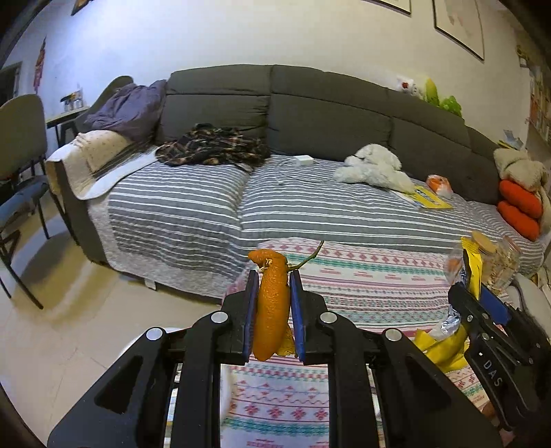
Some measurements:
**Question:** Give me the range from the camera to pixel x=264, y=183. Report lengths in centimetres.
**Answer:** 60.0 centimetres.

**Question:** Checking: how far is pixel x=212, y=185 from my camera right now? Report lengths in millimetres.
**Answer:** 526 millimetres.

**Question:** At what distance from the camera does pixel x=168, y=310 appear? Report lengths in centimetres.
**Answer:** 59.8 centimetres.

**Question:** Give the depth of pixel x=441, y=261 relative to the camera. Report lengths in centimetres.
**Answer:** 42.0 centimetres.

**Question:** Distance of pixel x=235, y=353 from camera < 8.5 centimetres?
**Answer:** Yes.

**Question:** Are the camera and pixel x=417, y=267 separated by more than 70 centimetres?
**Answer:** No.

